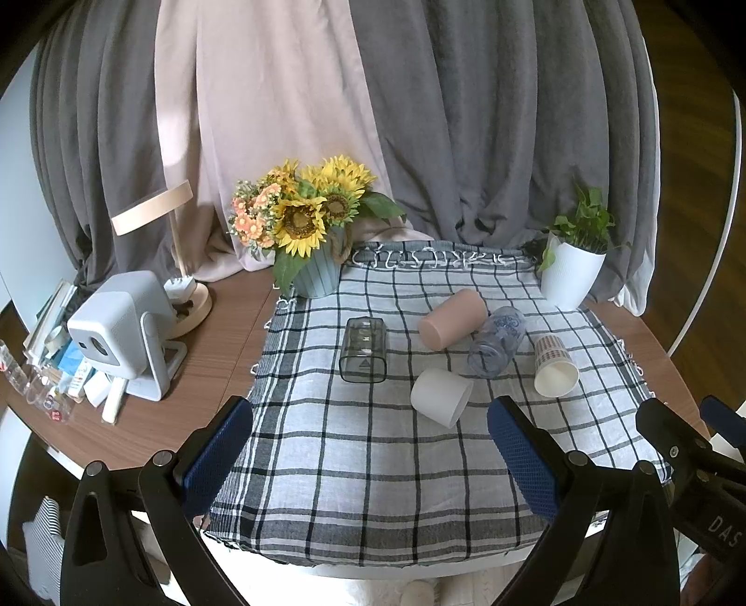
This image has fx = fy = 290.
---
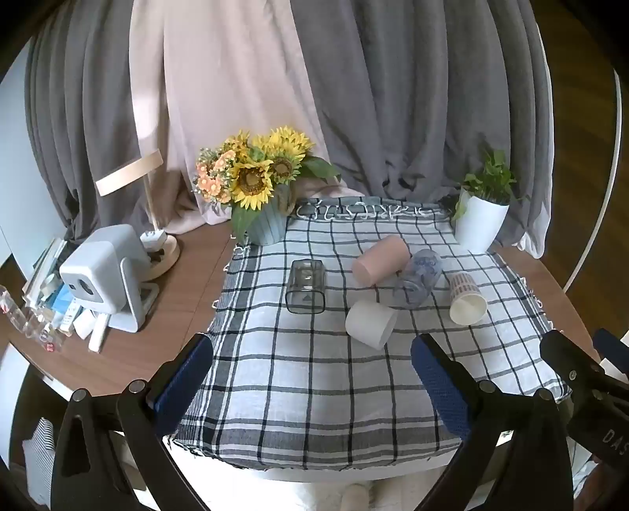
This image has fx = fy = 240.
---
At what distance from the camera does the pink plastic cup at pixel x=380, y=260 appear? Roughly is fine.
About 447 mm
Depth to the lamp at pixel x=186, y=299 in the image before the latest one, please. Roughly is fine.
About 542 mm
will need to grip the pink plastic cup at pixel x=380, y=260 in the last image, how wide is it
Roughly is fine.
About 68 mm
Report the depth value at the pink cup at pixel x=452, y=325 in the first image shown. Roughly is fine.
About 441 mm
